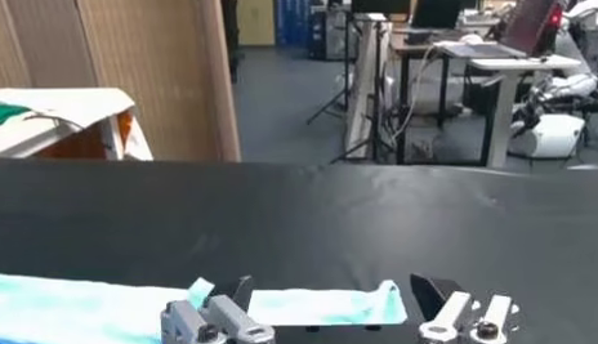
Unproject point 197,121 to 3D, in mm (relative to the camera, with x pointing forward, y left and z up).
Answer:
(2124, 497, 246)

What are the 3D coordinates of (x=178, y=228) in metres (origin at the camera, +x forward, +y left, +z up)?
(0.534, 0.150, -0.071)

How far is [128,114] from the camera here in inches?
53.33

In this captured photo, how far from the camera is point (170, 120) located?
2.07 m

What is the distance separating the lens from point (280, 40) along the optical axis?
6.72 meters

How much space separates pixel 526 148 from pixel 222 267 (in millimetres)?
2652

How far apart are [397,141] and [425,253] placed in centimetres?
191.8

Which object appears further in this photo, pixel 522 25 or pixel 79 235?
pixel 522 25

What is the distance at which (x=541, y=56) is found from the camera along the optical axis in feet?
4.91

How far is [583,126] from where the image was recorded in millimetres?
2549

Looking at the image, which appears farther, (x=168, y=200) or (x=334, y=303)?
(x=168, y=200)

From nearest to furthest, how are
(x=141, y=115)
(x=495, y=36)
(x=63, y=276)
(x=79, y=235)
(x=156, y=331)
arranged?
1. (x=156, y=331)
2. (x=63, y=276)
3. (x=79, y=235)
4. (x=141, y=115)
5. (x=495, y=36)

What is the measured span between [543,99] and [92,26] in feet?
6.29

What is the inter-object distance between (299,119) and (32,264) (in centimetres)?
326.1

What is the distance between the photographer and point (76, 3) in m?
1.74

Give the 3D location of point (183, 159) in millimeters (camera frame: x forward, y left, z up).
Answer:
(2164, 579, 63)

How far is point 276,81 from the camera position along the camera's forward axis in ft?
16.38

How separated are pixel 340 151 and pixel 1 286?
2611 millimetres

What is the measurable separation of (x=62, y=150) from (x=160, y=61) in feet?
2.56

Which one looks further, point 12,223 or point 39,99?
point 39,99

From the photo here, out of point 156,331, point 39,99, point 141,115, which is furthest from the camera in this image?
point 141,115

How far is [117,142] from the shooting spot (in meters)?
1.35

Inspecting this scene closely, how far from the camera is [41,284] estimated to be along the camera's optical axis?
42.5cm
